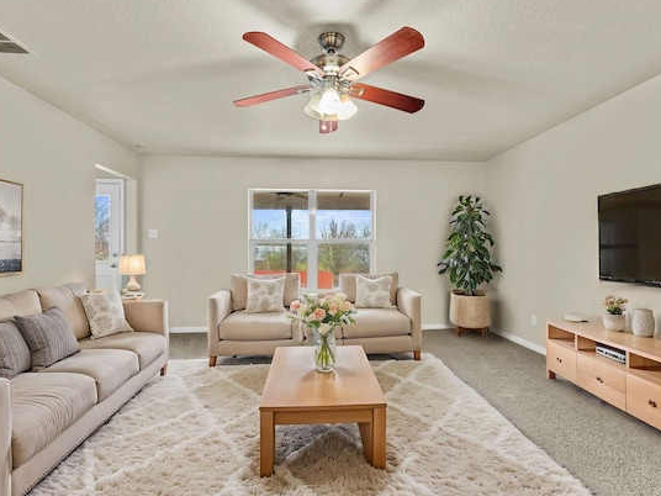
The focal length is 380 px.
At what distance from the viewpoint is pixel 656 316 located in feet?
9.60

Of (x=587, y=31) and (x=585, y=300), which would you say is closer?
(x=587, y=31)

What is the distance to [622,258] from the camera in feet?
10.3

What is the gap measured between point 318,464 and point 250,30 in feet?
8.34

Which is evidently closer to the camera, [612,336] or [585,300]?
[612,336]

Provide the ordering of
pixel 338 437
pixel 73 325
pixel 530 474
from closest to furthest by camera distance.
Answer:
pixel 530 474, pixel 338 437, pixel 73 325

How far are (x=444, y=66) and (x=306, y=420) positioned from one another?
2481 mm

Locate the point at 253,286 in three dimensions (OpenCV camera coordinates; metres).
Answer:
(-0.89, 0.45, 4.37)

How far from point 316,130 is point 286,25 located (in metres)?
1.97

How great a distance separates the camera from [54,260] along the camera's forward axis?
3520 millimetres

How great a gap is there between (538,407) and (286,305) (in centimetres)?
273

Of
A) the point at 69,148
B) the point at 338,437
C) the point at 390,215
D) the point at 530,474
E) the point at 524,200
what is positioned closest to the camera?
the point at 530,474

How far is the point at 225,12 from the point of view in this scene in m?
2.05

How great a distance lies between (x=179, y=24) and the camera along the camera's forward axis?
2.15m

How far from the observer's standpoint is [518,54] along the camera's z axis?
8.22 feet

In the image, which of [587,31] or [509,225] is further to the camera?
[509,225]

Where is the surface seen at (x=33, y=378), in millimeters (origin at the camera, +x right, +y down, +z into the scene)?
(-1774, 777, 2266)

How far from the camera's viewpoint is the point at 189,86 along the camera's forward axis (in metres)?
3.02

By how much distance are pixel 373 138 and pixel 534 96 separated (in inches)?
69.1

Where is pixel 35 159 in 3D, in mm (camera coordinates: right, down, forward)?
(-2531, -757, 3238)

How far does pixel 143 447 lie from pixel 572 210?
4.22 meters

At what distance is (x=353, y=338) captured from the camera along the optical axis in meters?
4.00

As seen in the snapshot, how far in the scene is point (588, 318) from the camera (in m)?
3.53
